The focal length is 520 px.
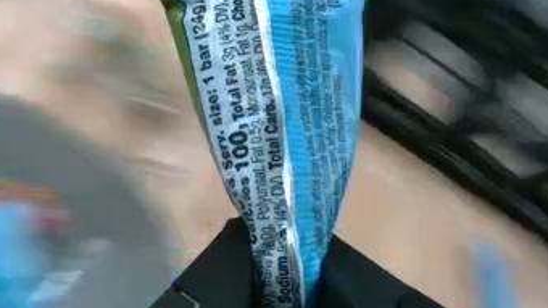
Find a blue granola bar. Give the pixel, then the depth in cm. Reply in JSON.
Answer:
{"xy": [290, 99], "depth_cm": 8.9}

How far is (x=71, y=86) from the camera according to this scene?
1.540ft

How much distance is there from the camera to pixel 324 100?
91 mm

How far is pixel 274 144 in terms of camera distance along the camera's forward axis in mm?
88

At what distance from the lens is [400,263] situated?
531mm

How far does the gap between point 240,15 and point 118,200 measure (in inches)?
14.07

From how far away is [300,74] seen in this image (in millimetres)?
90

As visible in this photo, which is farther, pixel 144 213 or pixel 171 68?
pixel 171 68

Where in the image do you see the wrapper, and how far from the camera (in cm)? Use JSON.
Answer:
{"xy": [269, 284], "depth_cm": 8.7}

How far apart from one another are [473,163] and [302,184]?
642 mm

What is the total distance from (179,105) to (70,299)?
231 mm

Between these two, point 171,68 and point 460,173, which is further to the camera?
point 460,173

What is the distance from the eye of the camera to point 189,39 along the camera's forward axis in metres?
0.090

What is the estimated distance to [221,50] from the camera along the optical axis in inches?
3.50

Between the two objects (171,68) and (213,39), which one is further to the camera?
(171,68)

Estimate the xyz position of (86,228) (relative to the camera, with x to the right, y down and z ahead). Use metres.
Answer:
(-0.145, 0.057, 0.389)

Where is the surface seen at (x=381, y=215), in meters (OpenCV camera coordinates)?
(0.111, 0.065, 0.564)

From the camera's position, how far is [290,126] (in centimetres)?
8.8
